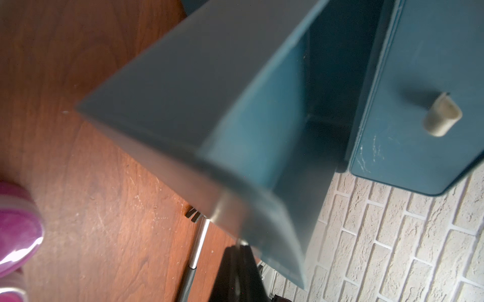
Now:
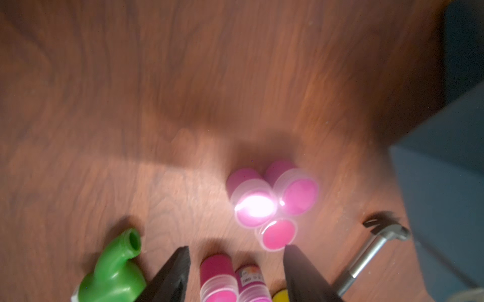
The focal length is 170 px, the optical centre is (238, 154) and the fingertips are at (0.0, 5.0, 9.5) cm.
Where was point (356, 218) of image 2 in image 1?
[176, 212]
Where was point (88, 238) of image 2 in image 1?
out of view
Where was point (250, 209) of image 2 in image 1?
out of view
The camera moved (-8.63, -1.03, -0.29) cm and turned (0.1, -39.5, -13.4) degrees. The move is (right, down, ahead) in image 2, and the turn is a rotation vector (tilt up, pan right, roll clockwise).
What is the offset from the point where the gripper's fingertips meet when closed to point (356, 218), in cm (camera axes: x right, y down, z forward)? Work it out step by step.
In image 1: (176, 212)
Lens distortion: small
With the camera's turn undone = (176, 212) rotated by (-0.1, 39.5, 13.4) degrees = (285, 209)
Disparity in x = 285 - 356 = -71 px
Pixels from centre = 285 - 238 = 47 px
Depth = (focal length · move right - pixels from centre · move ahead) / disparity = (170 · (-8.63) - 47 · (-0.29)) / (-71) = (-1467.1 - (-13.63)) / (-71) = -1453.47 / (-71) = 20.5 cm
Right of the camera ≈ 14.3 cm
Down from the camera ≈ 7.2 cm
Offset = (right, down, depth) - fingertips = (14.3, 7.2, 20.5) - (0.0, 5.0, 9.5) = (14.3, 2.2, 11.0) cm
Would the fingertips close on that exact spot? no
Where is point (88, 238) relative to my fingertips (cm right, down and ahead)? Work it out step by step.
In image 1: out of view, so can't triangulate
Depth by eye ≈ 13.4 cm
Right of the camera ≈ -11.9 cm
Down from the camera ≈ 6.2 cm
Offset = (right, down, depth) - fingertips = (-11.9, 6.2, 13.4) - (0.0, 5.0, 9.5) = (-11.9, 1.2, 3.9) cm
Would the fingertips close on that exact spot? no
